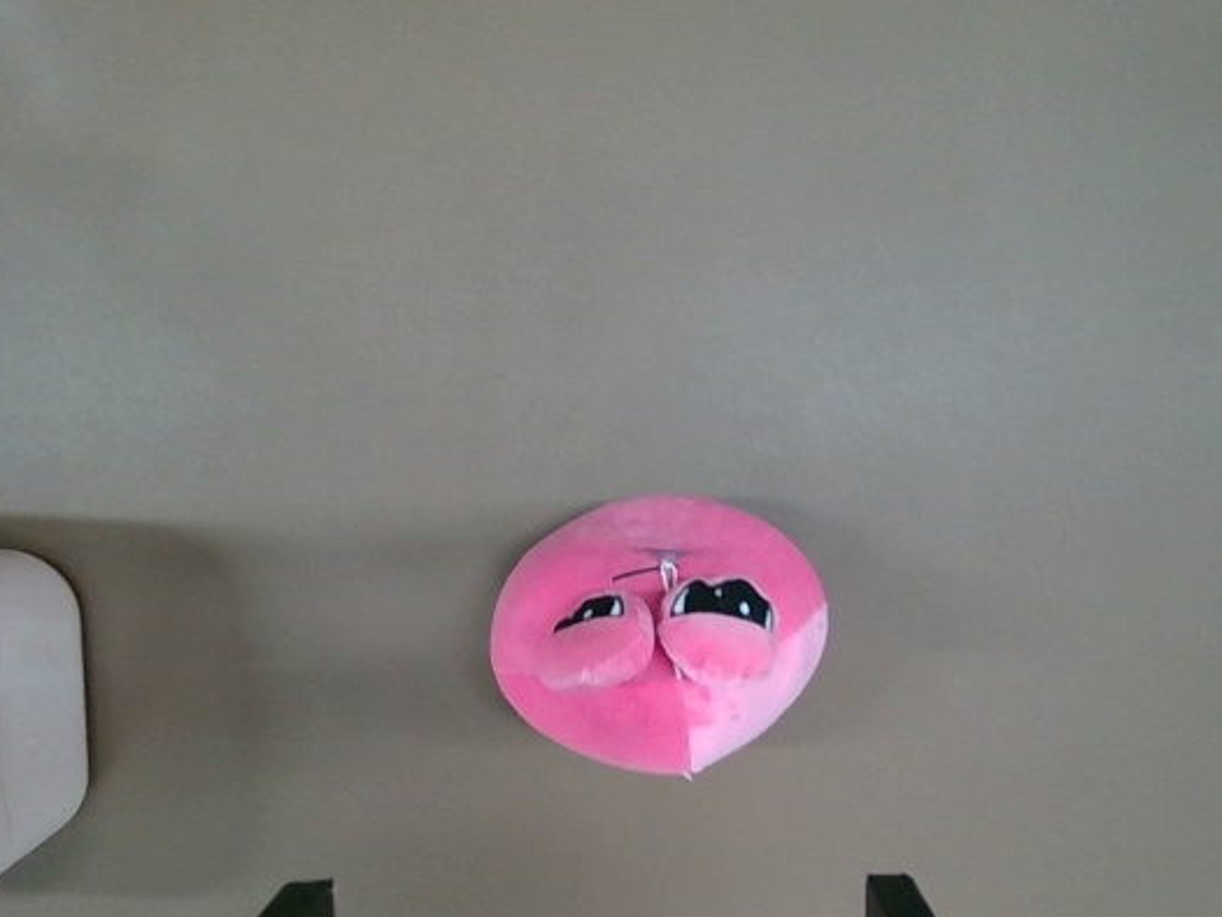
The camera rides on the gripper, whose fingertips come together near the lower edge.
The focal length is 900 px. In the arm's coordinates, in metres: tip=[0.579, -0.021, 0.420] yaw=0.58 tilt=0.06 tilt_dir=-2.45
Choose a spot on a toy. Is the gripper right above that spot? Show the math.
Toy: at (659, 629)
Spot straight below the gripper: (662, 628)
Error right in the picture: about -0.001 m
Error up in the picture: about -0.002 m
Picture right, in the arm's axes = (cos(yaw), sin(yaw)) = (cos(0.58), sin(0.58)) = (0.836, 0.548)
Picture up, in the arm's axes = (-sin(yaw), cos(yaw)) = (-0.548, 0.836)
Move = error right * picture right + error up * picture up = -0.001 * (0.836, 0.548) + (-0.002) * (-0.548, 0.836) = (0.000, -0.002) m
New position = tip + move = (0.579, -0.021) + (0.000, -0.002) = (0.579, -0.023) m
Length of the move = sqrt(0.000^2 + (-0.002)^2) = 0.002 m
Lined up (within 0.02 m)? 0.002 < 0.02, so yes
